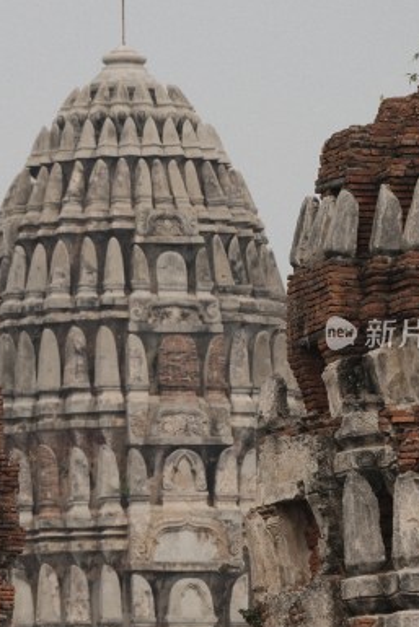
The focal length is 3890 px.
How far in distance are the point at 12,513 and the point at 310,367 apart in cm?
887

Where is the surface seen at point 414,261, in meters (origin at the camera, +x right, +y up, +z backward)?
(1.63, 0.41, -30.89)

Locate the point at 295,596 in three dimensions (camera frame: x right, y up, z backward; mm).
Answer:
(698, -2292, -31426)

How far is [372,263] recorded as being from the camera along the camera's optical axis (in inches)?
1227

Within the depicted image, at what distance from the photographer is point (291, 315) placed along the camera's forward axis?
3273cm

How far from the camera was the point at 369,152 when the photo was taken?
3173 cm

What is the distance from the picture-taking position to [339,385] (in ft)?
102

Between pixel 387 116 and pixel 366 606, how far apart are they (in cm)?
432

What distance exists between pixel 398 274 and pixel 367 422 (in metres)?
1.22

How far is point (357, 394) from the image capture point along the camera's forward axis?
31.1 meters

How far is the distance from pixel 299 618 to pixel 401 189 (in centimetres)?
356

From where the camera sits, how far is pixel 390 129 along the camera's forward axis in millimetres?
31785

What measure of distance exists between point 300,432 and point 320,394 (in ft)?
1.27

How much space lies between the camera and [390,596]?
98.2ft

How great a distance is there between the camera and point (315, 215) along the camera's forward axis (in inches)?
1262

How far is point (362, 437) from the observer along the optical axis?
30738 millimetres

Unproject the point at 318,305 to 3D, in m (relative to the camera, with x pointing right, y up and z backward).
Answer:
(0.88, 0.07, -31.52)

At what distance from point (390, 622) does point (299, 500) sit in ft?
7.15
